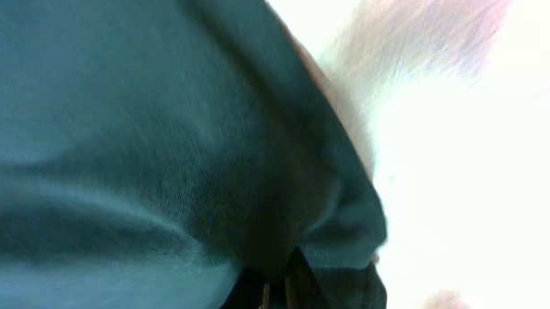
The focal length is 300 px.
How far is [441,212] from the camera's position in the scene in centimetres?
13.8

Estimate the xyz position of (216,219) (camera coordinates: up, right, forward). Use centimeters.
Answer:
(-2.6, -2.4, 11.9)

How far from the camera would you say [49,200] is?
0.403 ft

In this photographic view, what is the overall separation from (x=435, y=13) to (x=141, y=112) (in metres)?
0.111

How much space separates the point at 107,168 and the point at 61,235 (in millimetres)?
45

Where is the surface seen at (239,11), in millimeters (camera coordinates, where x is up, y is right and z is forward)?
(50, -12, 102)

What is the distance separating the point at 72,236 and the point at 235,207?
77 mm

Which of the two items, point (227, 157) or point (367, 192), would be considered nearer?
point (227, 157)

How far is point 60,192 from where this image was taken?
12.0cm

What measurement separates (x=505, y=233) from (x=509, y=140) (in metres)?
0.050

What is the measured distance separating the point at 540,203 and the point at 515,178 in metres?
0.018

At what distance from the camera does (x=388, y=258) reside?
6.07 inches

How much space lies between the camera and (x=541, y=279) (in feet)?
0.485

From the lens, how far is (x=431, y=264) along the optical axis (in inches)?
6.03

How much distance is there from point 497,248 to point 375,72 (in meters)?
0.110

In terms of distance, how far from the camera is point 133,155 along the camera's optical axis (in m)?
0.113

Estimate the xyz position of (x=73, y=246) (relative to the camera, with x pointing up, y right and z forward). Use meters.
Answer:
(-0.041, -0.091, 0.132)

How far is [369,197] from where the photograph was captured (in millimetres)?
134

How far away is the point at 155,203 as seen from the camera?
0.118 meters

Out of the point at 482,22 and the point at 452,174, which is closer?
the point at 482,22
